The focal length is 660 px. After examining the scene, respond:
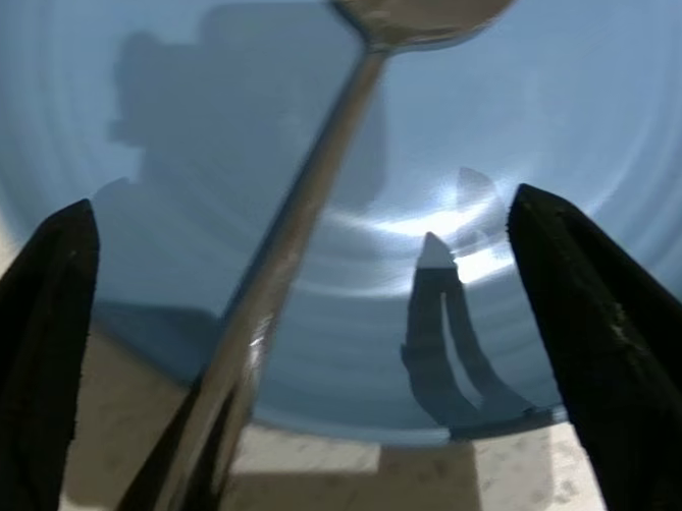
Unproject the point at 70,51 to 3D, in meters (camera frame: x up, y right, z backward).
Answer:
(0.047, -0.063, -0.149)

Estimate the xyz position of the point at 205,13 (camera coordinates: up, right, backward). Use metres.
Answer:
(0.057, -0.032, -0.155)

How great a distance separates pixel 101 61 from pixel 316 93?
0.167 feet

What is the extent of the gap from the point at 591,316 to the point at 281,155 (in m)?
0.080

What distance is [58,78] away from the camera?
0.146 metres

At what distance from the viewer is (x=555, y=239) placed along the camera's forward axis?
109 millimetres

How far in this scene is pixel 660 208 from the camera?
15.8 centimetres

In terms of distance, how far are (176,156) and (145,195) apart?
1.2 cm

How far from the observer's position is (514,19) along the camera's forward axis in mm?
162

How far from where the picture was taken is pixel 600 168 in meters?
0.162

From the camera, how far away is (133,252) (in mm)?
142

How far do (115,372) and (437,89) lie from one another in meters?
0.098

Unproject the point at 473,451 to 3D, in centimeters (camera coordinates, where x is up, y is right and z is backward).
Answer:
(-4.1, 2.7, -14.6)

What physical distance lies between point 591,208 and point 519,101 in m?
0.029

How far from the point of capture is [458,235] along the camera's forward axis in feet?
0.510

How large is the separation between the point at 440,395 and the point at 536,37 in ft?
0.279

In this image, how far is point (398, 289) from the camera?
0.152m

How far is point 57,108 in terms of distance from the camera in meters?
0.145
